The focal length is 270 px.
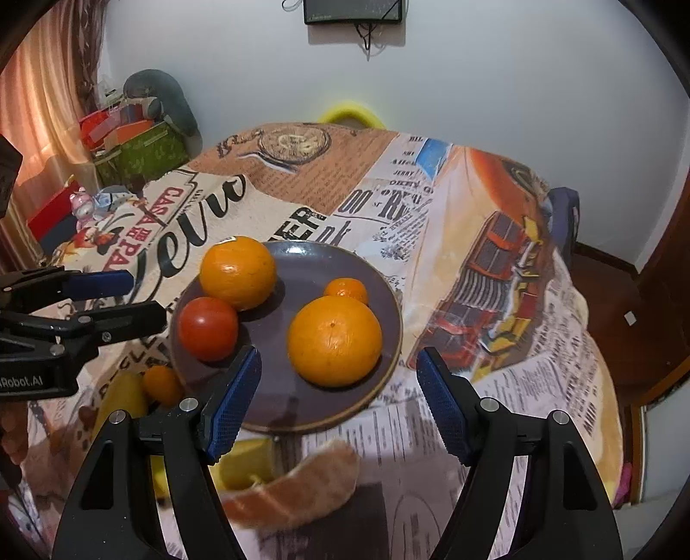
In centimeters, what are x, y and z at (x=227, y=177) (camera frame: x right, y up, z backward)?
(-17.1, 16.8, -36.6)

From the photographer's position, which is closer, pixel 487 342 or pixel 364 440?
pixel 364 440

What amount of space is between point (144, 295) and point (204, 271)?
11.2 centimetres

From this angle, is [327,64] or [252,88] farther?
[252,88]

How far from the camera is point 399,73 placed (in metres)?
0.83

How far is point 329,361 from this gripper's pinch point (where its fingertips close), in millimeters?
30

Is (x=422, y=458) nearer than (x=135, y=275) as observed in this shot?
Yes

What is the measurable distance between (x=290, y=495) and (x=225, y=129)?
155.8 cm

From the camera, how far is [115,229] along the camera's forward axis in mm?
290

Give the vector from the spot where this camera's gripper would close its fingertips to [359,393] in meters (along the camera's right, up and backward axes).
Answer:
(0.014, -0.036, -0.039)

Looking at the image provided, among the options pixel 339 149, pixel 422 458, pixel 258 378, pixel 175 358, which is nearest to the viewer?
pixel 258 378

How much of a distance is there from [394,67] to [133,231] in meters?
1.11

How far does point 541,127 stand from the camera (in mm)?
773

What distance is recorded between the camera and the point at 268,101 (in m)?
1.04

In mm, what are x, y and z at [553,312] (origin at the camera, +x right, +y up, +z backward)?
(231, -29, -215)

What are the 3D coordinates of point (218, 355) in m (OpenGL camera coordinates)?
(-0.085, -0.050, -0.175)

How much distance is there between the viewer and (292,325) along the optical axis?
177mm

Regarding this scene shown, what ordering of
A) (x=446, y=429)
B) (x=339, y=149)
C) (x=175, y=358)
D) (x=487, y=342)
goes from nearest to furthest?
(x=446, y=429), (x=175, y=358), (x=487, y=342), (x=339, y=149)

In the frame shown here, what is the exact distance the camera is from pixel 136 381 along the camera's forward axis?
6.10 inches

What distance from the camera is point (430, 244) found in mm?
273

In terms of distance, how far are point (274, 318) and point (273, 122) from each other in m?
1.26

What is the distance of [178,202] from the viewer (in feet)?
1.14

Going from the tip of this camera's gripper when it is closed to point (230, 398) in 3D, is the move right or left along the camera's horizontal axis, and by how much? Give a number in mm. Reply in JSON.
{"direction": "left", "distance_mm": 37}

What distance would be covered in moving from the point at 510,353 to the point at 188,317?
0.26m

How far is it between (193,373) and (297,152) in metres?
0.39

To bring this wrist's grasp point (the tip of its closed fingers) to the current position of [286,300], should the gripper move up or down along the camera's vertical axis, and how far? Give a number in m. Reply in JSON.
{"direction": "up", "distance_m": 0.023}

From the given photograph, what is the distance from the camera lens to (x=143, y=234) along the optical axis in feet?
0.98
